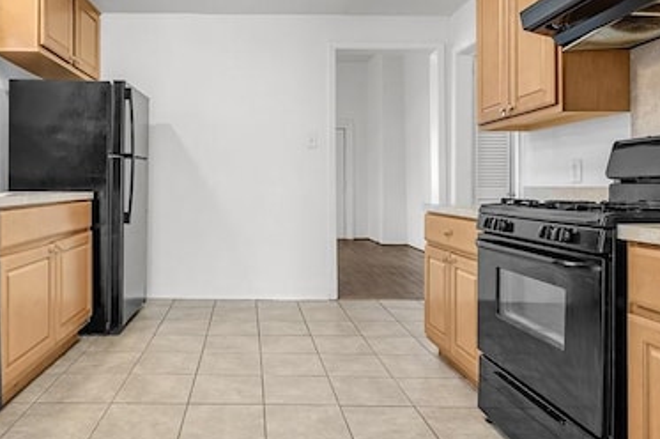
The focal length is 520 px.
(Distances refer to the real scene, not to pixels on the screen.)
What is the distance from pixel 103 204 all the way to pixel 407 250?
512 cm

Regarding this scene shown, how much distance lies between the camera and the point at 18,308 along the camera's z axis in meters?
2.32

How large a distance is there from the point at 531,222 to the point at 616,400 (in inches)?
24.4

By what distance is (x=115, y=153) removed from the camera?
3.40 m

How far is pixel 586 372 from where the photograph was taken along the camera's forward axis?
171 cm

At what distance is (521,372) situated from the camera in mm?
2107

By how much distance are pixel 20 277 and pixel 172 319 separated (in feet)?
5.28

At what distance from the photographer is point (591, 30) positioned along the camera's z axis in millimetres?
2144

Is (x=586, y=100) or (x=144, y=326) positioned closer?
(x=586, y=100)

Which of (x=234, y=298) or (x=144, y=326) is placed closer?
(x=144, y=326)

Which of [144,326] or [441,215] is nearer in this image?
[441,215]

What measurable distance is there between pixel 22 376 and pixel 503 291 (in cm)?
221

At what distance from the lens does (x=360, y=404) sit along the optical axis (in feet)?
8.18

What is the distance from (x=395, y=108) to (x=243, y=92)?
4280mm

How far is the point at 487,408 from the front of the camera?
2.37m

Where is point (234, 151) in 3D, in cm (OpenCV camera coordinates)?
(-86, -61, 451)

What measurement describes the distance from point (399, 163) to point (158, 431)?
676 cm

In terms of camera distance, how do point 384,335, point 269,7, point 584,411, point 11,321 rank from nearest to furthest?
point 584,411, point 11,321, point 384,335, point 269,7

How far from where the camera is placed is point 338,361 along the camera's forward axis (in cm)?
305

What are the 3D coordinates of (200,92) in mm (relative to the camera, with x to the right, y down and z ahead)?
(-1149, -1122, 4427)

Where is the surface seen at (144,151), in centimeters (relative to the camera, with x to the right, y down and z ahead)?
(-150, -55, 402)

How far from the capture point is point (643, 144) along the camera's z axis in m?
2.32

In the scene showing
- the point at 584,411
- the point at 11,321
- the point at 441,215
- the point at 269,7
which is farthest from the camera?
the point at 269,7
